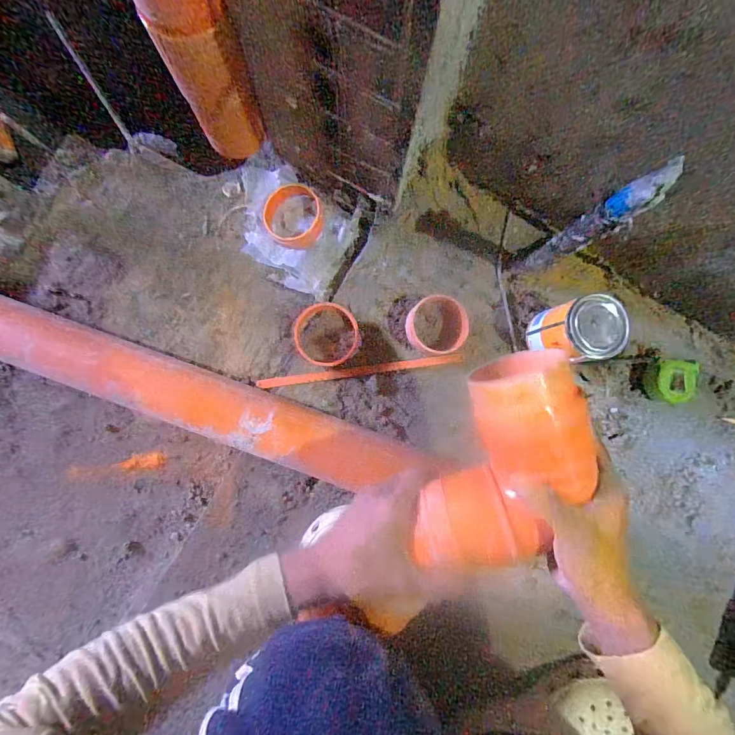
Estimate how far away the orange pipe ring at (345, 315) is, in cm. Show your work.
Endpoints: (292, 334), (360, 334)
Physical size ≈ 9.7 cm
Size in the image = 360 - 292 = 68 px
Focal length ≈ 380 px
Distance from the camera = focal length * physical size / size in the image = 380 * 9.7 / 68 = 54.2 cm
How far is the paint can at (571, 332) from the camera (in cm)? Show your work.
Endpoints: (525, 338), (629, 321)
Physical size ≈ 14.4 cm
Size in the image = sqrt((629 - 525)^2 + (338 - 321)^2) = 105 px
Distance from the camera = focal length * physical size / size in the image = 380 * 14.4 / 105 = 52.1 cm
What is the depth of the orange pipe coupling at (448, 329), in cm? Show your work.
Endpoints: (404, 325), (469, 325)
Physical size ≈ 9.5 cm
Size in the image = 469 - 404 = 65 px
Distance from the camera = focal length * physical size / size in the image = 380 * 9.5 / 65 = 55.5 cm
